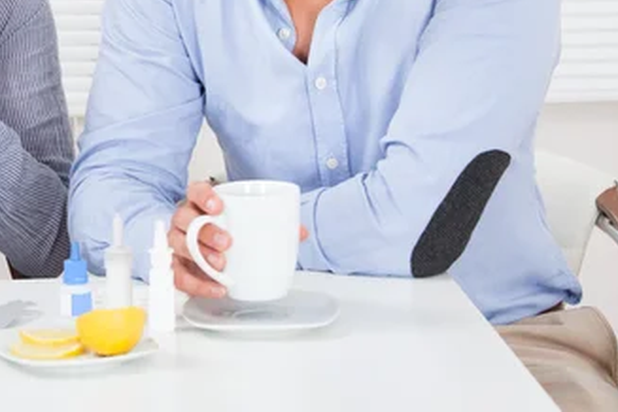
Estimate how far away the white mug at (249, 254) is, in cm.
206.6
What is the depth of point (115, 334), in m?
1.983
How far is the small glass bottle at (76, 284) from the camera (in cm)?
209.3
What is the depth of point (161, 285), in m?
2.068
